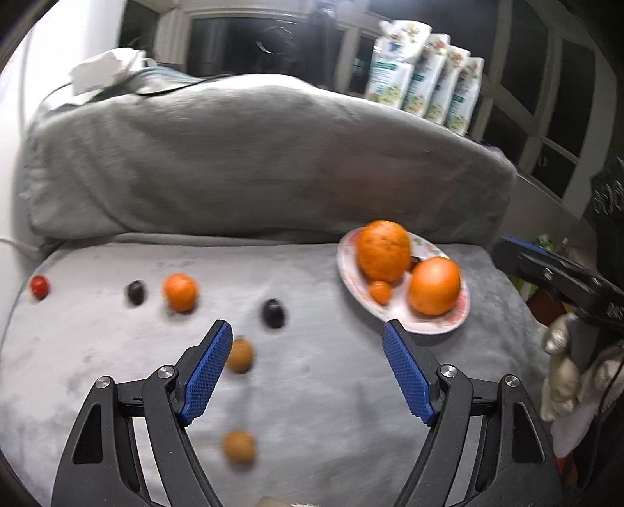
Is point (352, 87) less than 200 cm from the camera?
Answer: yes
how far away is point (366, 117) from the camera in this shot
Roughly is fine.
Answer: Roughly 23 cm from the viewpoint.
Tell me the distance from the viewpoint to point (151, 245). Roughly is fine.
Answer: Roughly 27 cm from the viewpoint.
